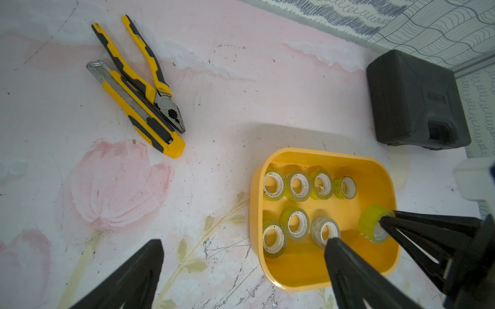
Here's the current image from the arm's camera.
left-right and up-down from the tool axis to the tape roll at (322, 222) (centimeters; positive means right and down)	12.9, 14.2
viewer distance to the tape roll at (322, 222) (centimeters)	28.8
